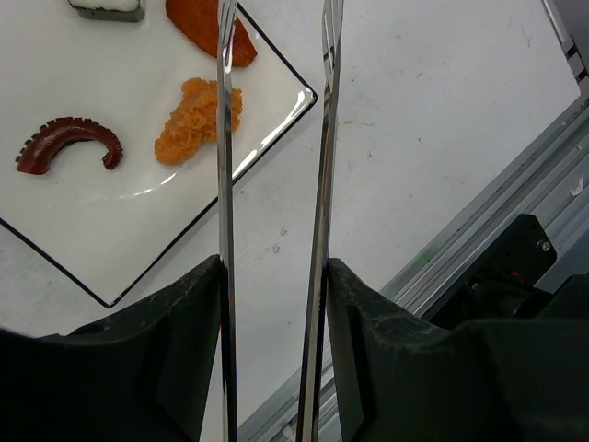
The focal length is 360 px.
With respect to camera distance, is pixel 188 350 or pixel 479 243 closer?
pixel 188 350

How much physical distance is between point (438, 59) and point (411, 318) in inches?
12.08

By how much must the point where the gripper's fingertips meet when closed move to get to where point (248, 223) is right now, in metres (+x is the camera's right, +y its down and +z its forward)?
(-0.026, -0.018, 0.144)

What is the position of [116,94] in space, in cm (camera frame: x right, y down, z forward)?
(-11.6, -8.8, 24.3)

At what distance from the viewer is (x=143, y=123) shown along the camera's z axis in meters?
0.251

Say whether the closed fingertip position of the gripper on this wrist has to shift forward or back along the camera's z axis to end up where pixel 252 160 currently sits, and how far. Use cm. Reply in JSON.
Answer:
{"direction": "forward", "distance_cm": 12.1}

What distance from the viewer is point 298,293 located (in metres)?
0.316

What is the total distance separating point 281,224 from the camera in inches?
11.87

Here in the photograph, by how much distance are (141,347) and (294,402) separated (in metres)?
0.302

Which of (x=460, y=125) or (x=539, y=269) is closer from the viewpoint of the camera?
(x=460, y=125)

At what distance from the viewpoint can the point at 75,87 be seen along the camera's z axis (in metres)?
0.236

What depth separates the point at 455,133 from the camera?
13.20 inches

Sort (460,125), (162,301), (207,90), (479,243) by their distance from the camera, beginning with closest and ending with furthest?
1. (162,301)
2. (207,90)
3. (460,125)
4. (479,243)

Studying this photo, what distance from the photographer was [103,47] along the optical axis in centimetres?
23.7

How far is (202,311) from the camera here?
11.3 centimetres

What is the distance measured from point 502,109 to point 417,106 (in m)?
0.097

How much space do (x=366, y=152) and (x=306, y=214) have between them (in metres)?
0.076

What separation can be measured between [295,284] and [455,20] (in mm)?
272

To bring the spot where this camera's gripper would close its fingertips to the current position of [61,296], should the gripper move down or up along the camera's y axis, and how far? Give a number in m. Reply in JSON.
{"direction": "down", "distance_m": 0.036}

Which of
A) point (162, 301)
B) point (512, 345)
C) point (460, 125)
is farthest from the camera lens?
point (460, 125)

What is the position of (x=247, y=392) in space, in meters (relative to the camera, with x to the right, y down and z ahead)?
(-0.036, 0.148, 0.317)

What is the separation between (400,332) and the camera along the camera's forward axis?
0.073 meters

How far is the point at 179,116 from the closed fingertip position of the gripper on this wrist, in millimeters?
136

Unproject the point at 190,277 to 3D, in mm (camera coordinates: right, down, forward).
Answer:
(-32, 17, 118)

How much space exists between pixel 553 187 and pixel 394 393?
0.425 metres

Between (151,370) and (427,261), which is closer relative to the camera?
(151,370)

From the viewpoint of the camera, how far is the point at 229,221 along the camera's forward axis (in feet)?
0.933
